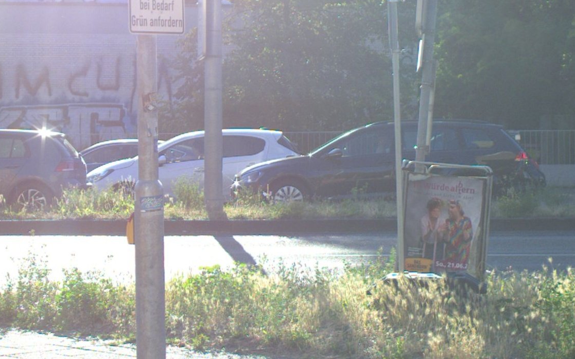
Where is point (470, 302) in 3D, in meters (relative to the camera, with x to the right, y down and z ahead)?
(1.23, 0.82, 11.94)

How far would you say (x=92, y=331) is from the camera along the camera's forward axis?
13.0m

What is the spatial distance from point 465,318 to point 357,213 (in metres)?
11.4

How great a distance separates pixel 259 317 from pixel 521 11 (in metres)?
40.9

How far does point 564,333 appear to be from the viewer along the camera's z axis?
459 inches

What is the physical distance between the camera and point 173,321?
12771 mm

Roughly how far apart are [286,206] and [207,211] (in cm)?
109

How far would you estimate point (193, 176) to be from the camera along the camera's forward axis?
29649mm

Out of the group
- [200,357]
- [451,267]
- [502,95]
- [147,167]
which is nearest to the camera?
[200,357]

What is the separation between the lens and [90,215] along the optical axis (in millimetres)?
23060

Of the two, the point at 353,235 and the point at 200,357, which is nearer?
the point at 200,357

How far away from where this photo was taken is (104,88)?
50.5 metres

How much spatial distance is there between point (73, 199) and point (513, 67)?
2521 centimetres

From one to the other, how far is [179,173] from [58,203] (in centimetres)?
407

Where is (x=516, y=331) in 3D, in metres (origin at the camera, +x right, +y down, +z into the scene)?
(1.47, 0.97, 11.45)

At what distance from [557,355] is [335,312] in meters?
1.99

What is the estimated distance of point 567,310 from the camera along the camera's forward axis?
1200 cm

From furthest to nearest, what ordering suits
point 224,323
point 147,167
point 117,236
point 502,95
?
point 502,95
point 147,167
point 117,236
point 224,323

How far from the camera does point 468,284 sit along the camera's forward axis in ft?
39.5

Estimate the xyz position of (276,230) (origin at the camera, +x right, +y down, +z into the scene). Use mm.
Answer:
(-140, 652, 22779)

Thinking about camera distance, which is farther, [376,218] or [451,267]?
[376,218]

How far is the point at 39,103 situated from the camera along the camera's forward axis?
50.1m

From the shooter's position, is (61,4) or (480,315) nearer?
(480,315)
